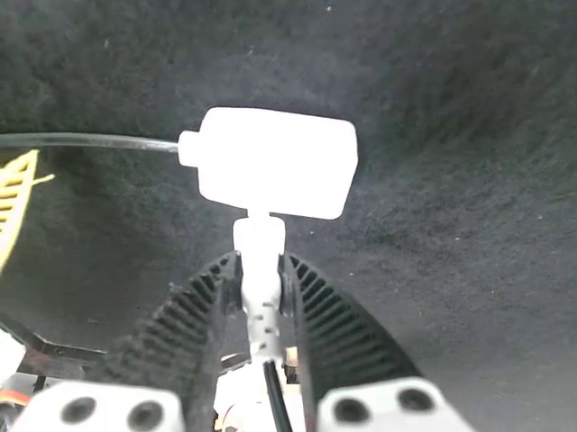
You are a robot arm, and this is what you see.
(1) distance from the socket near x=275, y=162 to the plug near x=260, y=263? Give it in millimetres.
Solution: 32 mm
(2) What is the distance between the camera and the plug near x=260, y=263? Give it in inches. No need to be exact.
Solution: 5 in
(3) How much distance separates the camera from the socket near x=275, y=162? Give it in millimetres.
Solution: 127 mm
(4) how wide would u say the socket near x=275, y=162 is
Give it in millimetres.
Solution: 32 mm
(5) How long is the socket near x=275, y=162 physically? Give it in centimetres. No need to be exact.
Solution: 6 cm
